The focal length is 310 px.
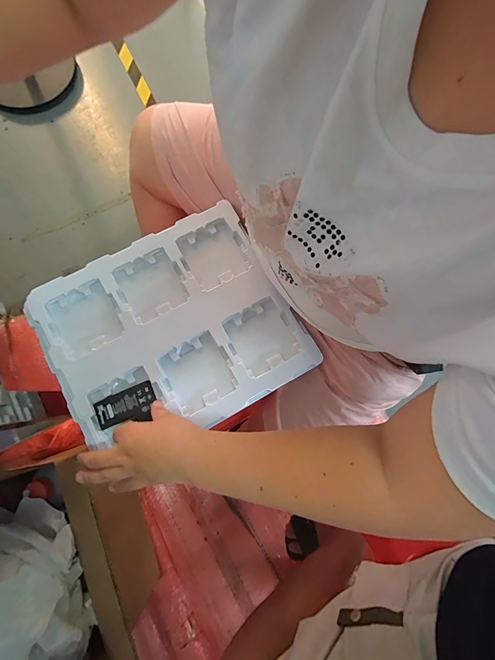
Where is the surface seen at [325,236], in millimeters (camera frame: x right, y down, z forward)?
(53, -64, 213)

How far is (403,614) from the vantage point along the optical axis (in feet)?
1.191

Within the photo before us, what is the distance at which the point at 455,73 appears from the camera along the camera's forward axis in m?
0.141

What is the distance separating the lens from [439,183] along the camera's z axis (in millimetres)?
151

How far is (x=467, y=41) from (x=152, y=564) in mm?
971

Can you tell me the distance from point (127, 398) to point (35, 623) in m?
0.442

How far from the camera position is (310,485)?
0.789 ft

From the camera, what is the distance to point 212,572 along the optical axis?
83.3 cm

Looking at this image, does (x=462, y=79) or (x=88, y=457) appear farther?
(x=88, y=457)

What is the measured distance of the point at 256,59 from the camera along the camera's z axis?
165 mm

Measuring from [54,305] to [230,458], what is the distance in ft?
1.080

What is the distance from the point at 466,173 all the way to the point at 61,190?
3.941ft

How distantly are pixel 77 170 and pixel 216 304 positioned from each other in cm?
95.0

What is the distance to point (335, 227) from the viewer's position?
0.206 metres

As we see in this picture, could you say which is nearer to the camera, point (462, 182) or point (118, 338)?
point (462, 182)

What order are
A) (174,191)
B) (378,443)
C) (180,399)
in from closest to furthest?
(378,443), (180,399), (174,191)

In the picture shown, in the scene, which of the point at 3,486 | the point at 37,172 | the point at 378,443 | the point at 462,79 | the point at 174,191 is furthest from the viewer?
the point at 37,172

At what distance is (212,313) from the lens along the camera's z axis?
1.418ft

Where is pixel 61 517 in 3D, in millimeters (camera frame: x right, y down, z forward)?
(-348, 351, 584)

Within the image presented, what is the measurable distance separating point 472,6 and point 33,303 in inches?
19.56

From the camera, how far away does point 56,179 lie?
1.030 metres

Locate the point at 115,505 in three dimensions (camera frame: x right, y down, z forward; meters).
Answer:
(-0.275, 0.365, 0.650)

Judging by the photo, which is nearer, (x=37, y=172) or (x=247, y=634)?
(x=247, y=634)
